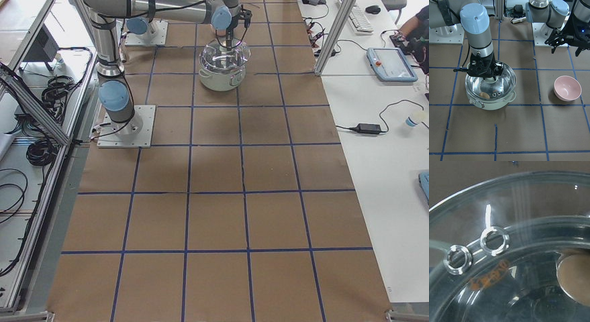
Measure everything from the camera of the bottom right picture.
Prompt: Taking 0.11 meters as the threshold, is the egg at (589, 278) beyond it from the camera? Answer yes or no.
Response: Yes.

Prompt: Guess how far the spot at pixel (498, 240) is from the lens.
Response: The spot at pixel (498, 240) has a depth from the camera of 20.6 centimeters.

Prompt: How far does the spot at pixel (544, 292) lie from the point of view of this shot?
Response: Along the camera's viewing axis, the spot at pixel (544, 292) is 28.4 centimeters out.

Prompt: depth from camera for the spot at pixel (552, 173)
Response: From the viewpoint of this photo, the spot at pixel (552, 173) is 19.2 centimeters away.

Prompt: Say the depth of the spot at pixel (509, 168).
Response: The spot at pixel (509, 168) is at a depth of 34.1 centimeters.

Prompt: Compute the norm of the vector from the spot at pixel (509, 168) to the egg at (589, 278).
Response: A straight line from the spot at pixel (509, 168) to the egg at (589, 278) would be 15.0 centimeters long.

